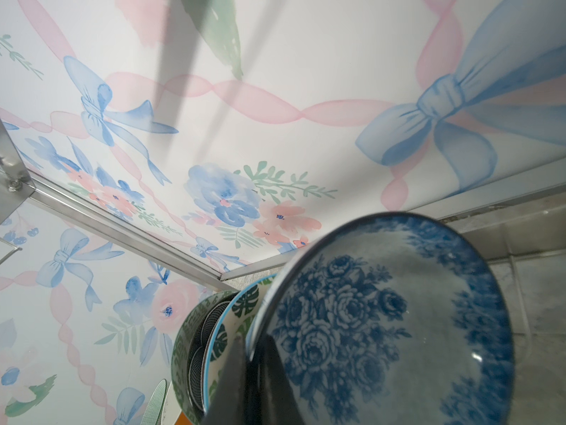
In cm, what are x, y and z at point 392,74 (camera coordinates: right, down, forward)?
(8.0, -9.7, 19.0)

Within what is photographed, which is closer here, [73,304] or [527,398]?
[527,398]

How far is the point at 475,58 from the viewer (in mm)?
173

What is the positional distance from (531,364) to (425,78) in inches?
6.96

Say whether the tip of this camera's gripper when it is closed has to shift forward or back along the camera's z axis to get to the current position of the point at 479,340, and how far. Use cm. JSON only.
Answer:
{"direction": "forward", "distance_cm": 2.8}

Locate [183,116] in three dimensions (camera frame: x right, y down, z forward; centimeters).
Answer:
(-12.3, -11.0, 27.8)

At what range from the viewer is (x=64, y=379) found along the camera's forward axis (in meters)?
0.483

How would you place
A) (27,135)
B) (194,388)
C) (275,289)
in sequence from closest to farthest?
(275,289) < (194,388) < (27,135)

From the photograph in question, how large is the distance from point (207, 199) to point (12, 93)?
1.129 feet

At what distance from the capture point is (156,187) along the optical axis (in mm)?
434

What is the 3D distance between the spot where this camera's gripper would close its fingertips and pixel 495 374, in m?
0.111

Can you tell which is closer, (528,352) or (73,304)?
(528,352)

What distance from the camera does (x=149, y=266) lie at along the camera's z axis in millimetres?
660

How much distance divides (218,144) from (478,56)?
245 mm

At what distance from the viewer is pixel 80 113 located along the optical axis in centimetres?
32.3

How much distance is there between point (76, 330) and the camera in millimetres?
519

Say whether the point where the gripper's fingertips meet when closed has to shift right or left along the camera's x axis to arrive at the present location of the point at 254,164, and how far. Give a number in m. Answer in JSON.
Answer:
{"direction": "left", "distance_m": 0.027}

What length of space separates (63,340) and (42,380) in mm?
78

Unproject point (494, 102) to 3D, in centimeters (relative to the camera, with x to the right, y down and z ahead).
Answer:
(14.8, -7.3, 19.0)

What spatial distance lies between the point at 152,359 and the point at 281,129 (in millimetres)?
666

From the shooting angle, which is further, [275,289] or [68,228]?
[68,228]

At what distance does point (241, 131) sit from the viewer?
0.272 m

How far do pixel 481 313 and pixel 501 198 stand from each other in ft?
0.445

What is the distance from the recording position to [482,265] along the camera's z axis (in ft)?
0.384

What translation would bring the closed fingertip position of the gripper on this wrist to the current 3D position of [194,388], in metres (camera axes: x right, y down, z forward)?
(-0.058, 0.081, 0.089)

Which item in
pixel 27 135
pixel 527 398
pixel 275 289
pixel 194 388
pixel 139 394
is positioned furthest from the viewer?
pixel 139 394

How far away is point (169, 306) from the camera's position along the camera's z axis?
66.3 cm
